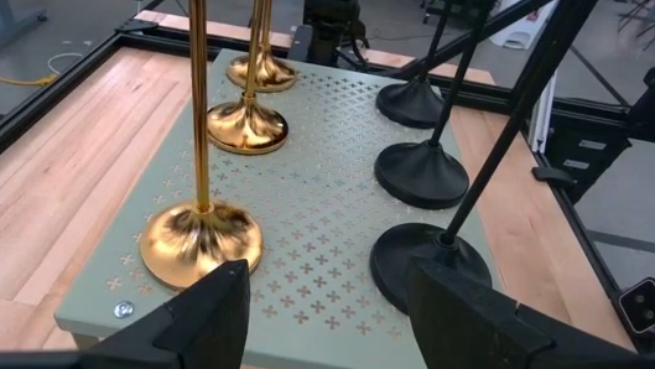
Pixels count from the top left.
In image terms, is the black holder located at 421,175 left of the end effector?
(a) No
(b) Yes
a
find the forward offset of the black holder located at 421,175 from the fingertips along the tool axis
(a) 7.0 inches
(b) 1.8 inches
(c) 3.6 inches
a
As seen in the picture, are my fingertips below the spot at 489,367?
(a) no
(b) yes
a
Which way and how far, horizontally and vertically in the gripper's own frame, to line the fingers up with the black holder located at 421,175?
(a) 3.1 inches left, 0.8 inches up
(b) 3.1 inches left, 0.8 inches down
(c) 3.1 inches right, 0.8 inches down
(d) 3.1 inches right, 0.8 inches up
c
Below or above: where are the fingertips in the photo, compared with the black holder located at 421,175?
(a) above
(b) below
b
